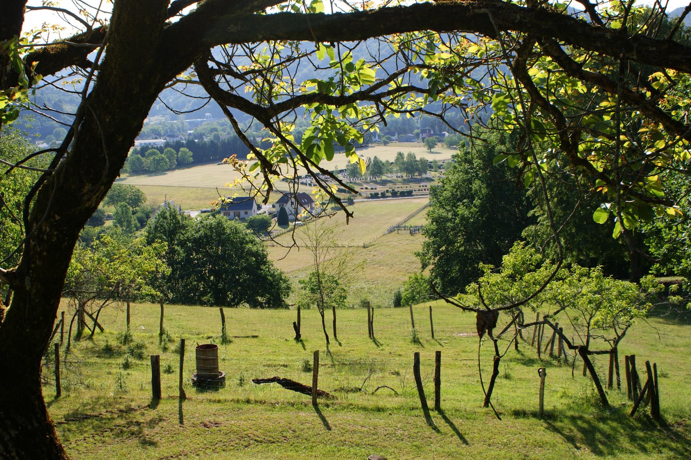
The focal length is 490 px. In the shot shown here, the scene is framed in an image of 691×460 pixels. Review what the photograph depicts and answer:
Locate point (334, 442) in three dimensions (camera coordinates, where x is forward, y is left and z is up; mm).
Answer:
(8944, 196, -3874)

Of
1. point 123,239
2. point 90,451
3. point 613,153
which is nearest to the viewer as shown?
point 613,153

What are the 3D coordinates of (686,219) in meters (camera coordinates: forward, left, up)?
(2.93, -2.05, 0.06)

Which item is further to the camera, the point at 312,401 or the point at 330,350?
the point at 330,350

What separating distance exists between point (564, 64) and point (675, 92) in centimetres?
241

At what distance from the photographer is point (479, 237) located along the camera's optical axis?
30.6 metres

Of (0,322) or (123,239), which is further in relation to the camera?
(123,239)

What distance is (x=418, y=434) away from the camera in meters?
9.45

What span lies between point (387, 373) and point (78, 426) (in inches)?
320

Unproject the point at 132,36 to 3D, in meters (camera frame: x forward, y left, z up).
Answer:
(2.12, 0.92, 0.83)

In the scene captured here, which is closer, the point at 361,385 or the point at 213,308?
the point at 361,385

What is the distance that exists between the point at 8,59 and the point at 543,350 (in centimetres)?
1909

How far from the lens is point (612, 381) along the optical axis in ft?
43.5

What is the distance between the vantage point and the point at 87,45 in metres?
2.02

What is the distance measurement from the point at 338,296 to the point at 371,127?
24208 mm

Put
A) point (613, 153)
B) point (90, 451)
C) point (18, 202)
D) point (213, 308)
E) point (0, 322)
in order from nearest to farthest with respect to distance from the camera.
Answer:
point (0, 322) → point (613, 153) → point (90, 451) → point (18, 202) → point (213, 308)

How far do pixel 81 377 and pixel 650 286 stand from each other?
575 inches

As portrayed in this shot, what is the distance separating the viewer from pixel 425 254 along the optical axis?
33.0 m

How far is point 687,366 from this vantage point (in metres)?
16.0

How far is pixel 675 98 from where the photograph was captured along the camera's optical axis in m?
3.74

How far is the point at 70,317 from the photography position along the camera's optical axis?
69.5 feet

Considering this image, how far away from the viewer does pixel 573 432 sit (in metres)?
9.87

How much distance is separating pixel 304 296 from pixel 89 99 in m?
23.4
